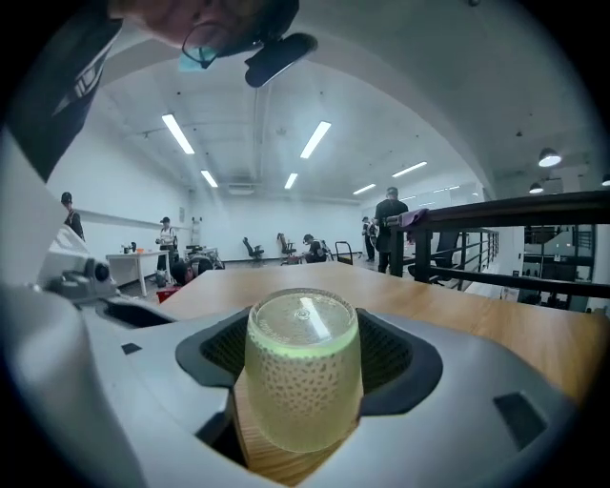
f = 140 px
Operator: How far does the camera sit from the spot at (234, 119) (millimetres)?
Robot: 2362 millimetres.
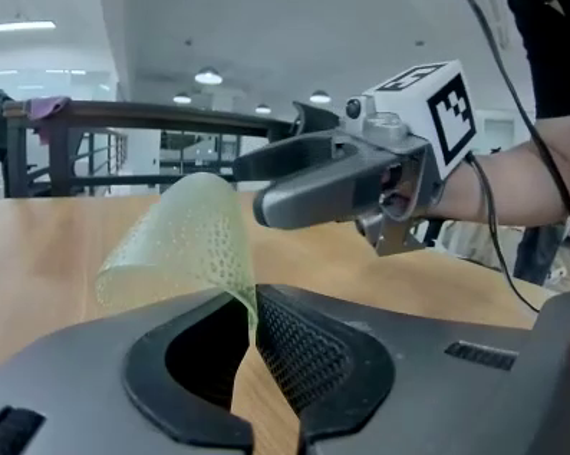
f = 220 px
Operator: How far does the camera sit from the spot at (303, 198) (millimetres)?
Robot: 123 millimetres.
